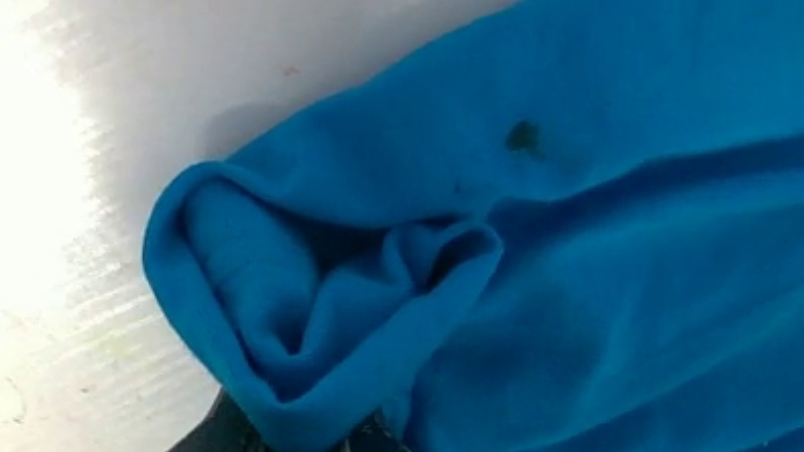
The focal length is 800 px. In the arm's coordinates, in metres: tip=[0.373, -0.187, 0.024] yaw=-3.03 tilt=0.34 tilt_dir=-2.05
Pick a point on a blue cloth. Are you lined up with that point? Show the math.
Blue cloth: at (646, 247)
Going straight down, the gripper lands at: (304, 329)
Offset right in the picture ≈ 0.062 m
Offset up in the picture ≈ 0.021 m
Picture right, in the arm's axes = (cos(yaw), sin(yaw)) = (cos(-3.03), sin(-3.03)) = (-0.994, -0.111)
Picture up, in the arm's axes = (-sin(yaw), cos(yaw)) = (0.111, -0.994)
Move = offset right × picture right + offset up × picture up = 0.062 × (-0.994, -0.111) + 0.021 × (0.111, -0.994) = (-0.059, -0.028) m
Target = tip + move = (0.373, -0.187) + (-0.059, -0.028) = (0.314, -0.215) m
Length of the move = √((-0.059)² + (-0.028)²) = 0.065 m
Lined up (within 0.02 m)? 0.065 ≥ 0.02, so no
